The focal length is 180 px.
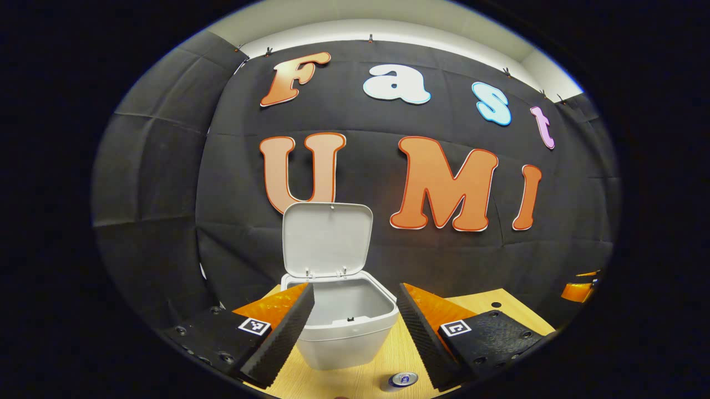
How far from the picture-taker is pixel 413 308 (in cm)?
9.4

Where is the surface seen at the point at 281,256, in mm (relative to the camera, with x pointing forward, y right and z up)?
(626, -291, -226)

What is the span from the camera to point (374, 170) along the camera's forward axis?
1.698ft

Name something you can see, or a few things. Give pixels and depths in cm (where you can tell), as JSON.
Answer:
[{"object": "grey bin", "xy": [344, 325], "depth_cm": 22.1}, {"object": "pop can", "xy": [404, 379]}]

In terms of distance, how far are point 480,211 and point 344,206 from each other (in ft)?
1.524

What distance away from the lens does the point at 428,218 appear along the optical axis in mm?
529

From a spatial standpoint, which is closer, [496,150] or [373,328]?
[373,328]

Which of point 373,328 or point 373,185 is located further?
point 373,185

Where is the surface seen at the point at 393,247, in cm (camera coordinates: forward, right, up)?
(56.7, 12.5, -15.9)

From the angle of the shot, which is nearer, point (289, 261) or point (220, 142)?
point (289, 261)

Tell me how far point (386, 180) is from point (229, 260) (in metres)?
0.744

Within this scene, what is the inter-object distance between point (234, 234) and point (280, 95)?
0.647 m

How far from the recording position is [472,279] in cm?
58.1

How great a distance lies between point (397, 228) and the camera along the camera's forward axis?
0.543m

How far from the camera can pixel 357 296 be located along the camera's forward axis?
0.447 m

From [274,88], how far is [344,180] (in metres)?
0.531

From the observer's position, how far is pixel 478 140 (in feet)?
1.536

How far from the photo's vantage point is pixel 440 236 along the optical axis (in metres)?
0.544
